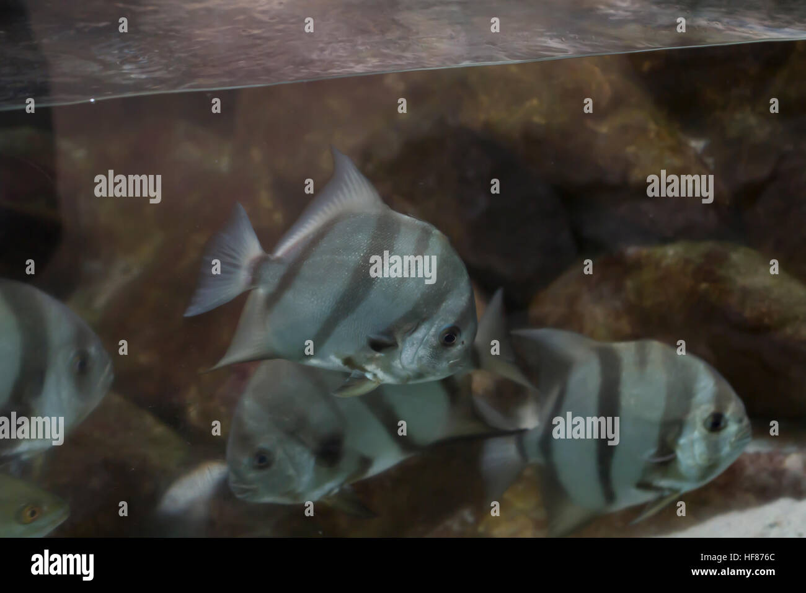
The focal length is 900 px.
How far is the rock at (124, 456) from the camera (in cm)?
102.6
